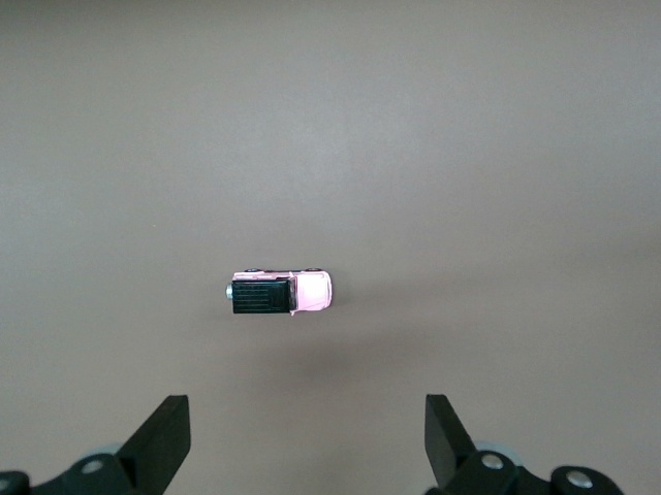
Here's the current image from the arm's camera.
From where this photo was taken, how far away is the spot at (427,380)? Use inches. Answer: about 21.7 in
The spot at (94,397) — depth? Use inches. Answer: about 21.9 in
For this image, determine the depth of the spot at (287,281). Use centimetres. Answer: about 49.0 cm
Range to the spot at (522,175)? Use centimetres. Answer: about 52.3 cm
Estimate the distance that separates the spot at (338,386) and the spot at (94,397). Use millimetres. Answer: about 343 mm
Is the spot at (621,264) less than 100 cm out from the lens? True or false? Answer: true
